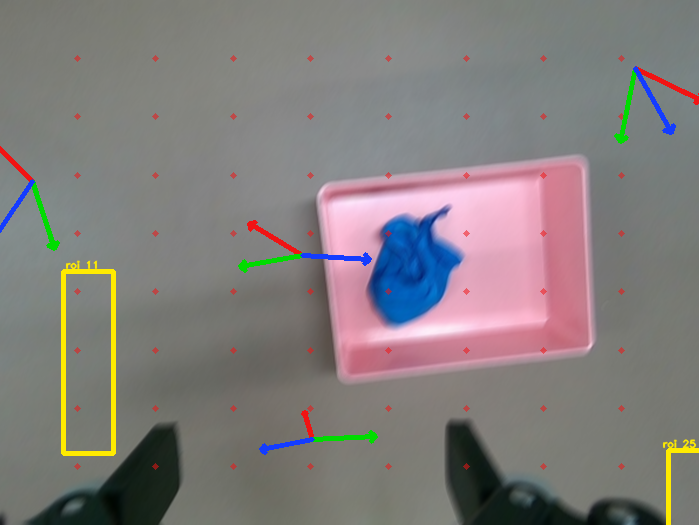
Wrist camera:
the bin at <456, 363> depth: 22.9 inches
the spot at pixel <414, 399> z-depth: 26.4 inches
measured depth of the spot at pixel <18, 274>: 24.8 inches
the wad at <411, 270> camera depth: 24.2 inches
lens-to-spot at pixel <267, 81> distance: 24.0 inches
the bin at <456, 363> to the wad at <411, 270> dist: 5.3 inches
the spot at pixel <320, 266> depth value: 25.3 inches
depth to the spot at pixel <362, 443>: 26.6 inches
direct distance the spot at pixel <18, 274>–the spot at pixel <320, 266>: 16.9 inches
